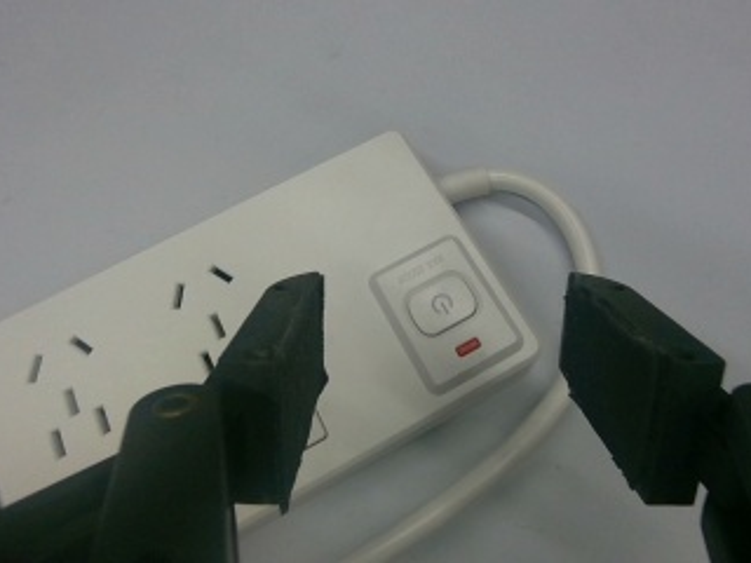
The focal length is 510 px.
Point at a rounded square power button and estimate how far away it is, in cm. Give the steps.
Location: (440, 306)
Edge pixels: (414, 318), (471, 289)
Apparent span = √((471 − 414)² + (318 − 289)²) = 64 px
True span ≈ 1.7 cm
Distance = focal length × true span / apparent span = 510 × 1.7 / 64 = 13.5 cm
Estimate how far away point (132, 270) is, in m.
0.15
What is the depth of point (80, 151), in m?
0.20
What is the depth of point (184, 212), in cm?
18.7
